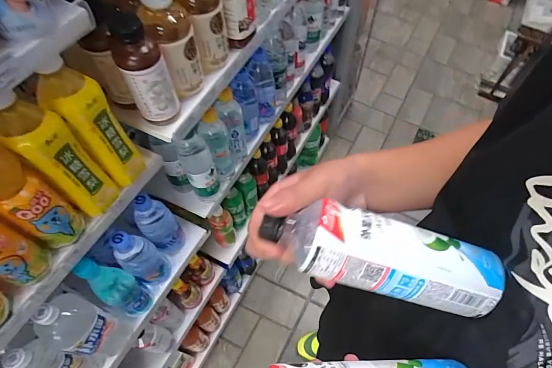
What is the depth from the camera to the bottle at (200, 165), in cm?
70.7
